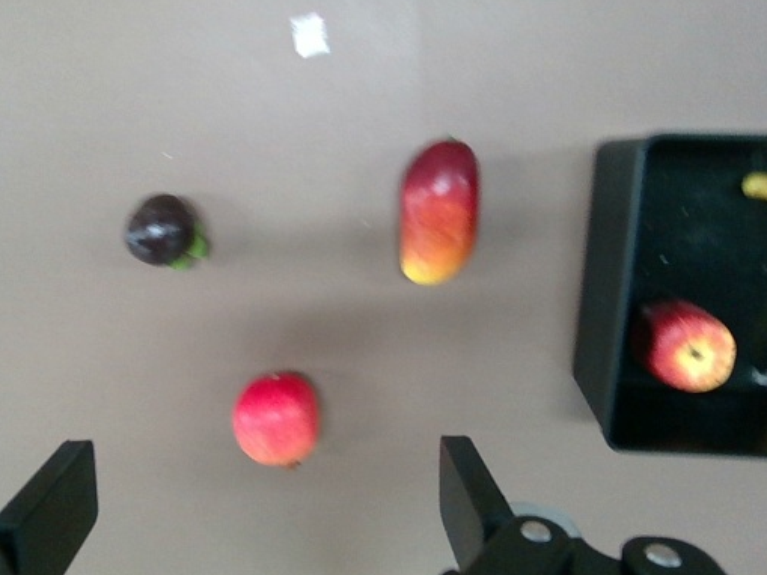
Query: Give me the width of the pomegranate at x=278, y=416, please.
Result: Approximately 7.9 cm
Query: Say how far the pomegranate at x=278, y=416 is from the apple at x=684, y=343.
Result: Approximately 33.0 cm
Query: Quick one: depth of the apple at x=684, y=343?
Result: Approximately 45.5 cm
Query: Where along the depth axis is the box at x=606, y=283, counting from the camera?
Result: Approximately 46.0 cm
